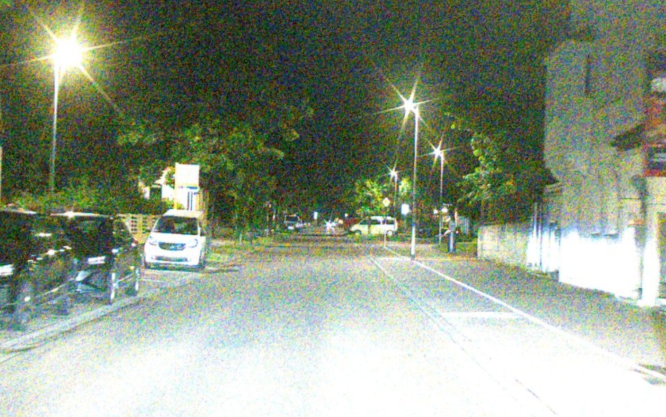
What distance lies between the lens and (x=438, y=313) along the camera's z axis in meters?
19.4

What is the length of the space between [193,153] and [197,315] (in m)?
25.5

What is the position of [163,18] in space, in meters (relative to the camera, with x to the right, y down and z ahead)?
(-6.33, -6.75, 44.31)

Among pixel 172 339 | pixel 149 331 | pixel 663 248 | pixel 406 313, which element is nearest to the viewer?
pixel 172 339

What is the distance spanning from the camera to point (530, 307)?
67.9ft

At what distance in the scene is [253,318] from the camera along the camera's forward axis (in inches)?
712

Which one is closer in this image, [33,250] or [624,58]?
[33,250]

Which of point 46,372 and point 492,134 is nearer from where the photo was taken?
point 46,372

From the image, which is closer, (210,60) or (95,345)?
(95,345)

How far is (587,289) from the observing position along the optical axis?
84.3ft

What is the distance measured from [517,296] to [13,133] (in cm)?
2585

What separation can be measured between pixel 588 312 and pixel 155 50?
91.4 ft

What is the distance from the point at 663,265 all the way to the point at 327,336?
8433mm

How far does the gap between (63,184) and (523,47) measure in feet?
81.7

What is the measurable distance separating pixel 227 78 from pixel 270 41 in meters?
2.47

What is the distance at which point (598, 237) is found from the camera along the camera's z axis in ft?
88.0

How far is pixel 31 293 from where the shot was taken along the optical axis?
1566 centimetres

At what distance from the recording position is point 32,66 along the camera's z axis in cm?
5067

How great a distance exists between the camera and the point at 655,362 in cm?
1241

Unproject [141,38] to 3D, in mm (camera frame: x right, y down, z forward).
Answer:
(-7283, -6158, 45017)

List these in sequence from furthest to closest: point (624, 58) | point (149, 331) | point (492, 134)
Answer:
point (492, 134)
point (624, 58)
point (149, 331)

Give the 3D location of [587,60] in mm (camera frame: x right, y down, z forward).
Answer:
(6075, -3368, 27970)

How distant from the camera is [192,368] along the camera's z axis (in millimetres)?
11992
